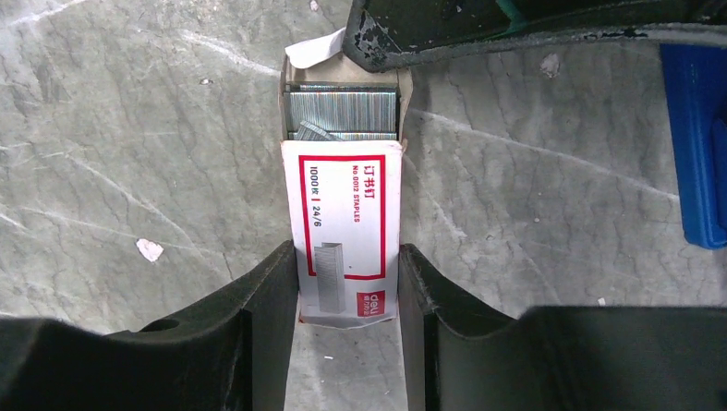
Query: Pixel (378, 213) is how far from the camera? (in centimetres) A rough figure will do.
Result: That's 13 cm.
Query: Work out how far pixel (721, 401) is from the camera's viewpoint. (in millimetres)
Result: Looks like 29 mm.
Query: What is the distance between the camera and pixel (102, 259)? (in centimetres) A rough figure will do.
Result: Pixel (102, 259) sits about 16 cm away.
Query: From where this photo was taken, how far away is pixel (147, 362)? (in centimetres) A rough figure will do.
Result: About 5 cm.
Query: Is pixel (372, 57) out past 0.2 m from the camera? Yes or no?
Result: no
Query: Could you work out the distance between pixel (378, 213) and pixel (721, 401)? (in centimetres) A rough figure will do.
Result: Roughly 10 cm in a straight line.
